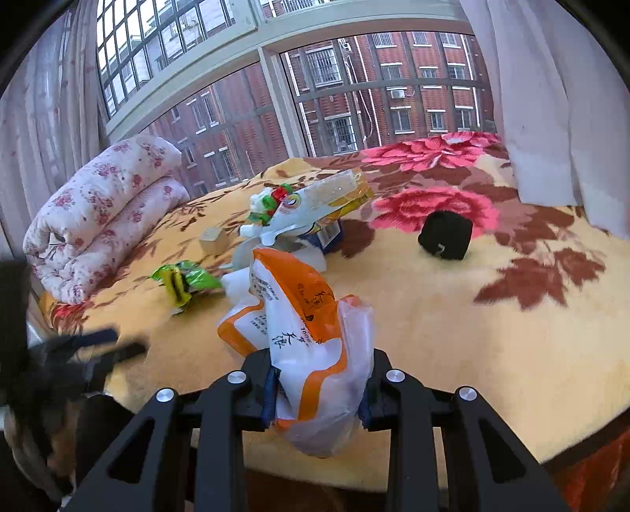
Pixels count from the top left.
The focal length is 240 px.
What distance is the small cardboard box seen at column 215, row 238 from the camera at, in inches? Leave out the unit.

14

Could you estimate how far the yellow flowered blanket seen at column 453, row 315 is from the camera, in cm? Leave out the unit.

16

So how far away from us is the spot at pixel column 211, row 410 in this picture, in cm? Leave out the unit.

6

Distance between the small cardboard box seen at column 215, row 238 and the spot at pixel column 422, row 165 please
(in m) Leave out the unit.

0.46

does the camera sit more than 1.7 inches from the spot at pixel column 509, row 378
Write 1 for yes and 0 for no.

1

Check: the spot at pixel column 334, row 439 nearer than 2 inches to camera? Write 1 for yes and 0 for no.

0

